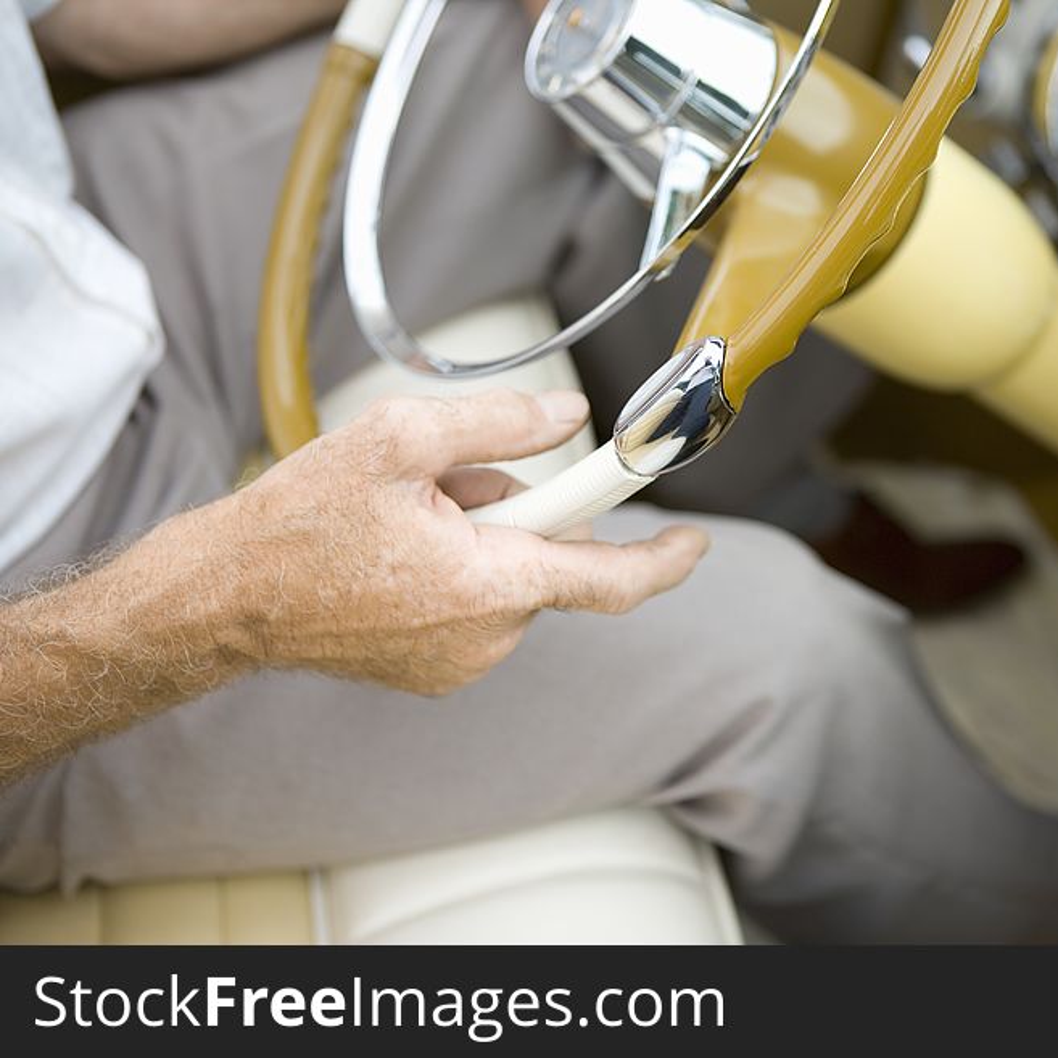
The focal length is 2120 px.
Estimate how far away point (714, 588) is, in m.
1.044
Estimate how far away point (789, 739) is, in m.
1.027
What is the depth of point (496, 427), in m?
0.848
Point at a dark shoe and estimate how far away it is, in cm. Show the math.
Pixel: (917, 562)
Endpoints: (809, 541), (1013, 578)
Size in pixels = √((1013 - 809)² + (578 - 541)²) = 207 px
Physical size ≈ 14.9 cm
Distance = focal length · physical size / size in pixels = 2120 · 14.9 / 207 = 152.6 cm
